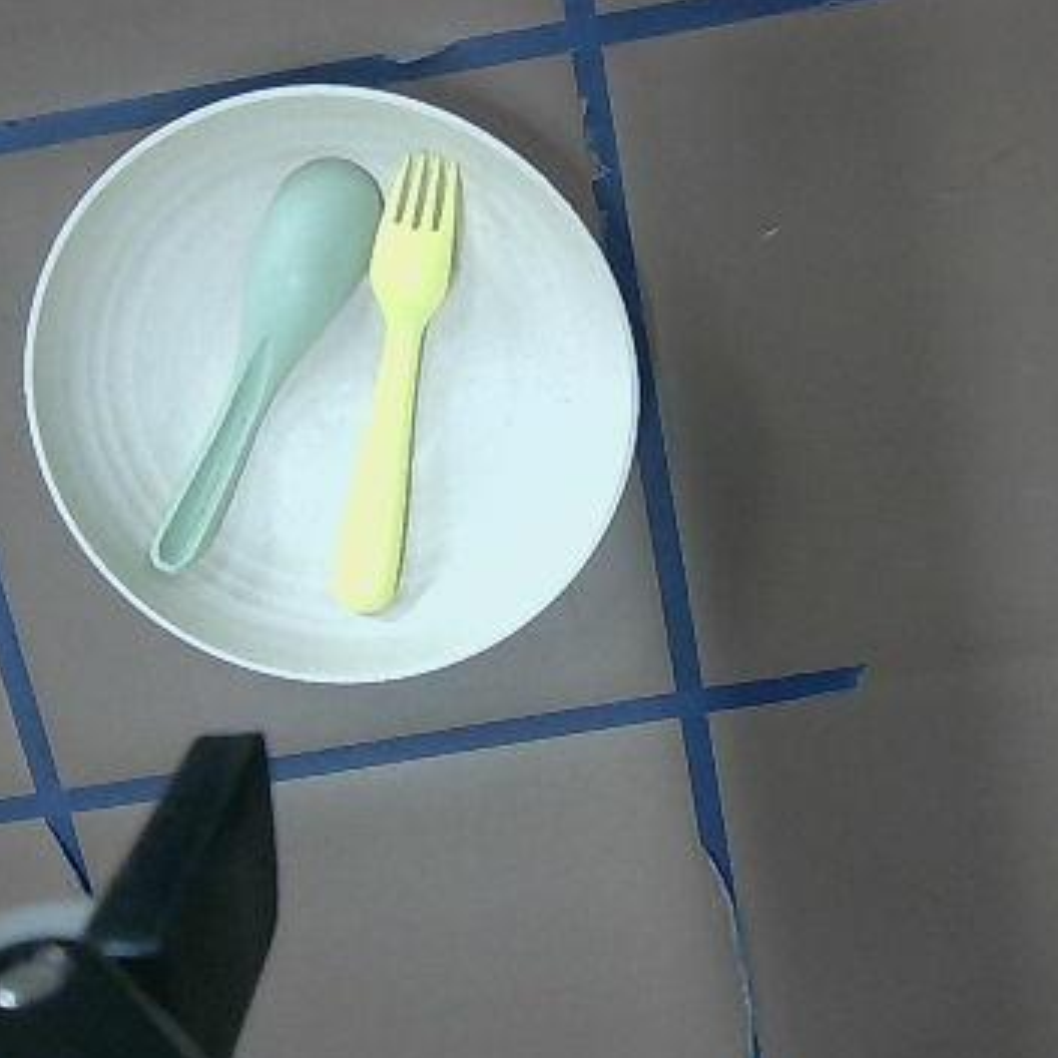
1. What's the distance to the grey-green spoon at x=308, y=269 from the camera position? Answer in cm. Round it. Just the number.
45
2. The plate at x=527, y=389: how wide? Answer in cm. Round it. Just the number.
20
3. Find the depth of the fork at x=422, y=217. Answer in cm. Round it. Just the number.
45
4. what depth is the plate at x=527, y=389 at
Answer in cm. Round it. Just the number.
48
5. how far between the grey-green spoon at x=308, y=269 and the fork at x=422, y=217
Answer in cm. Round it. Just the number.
4
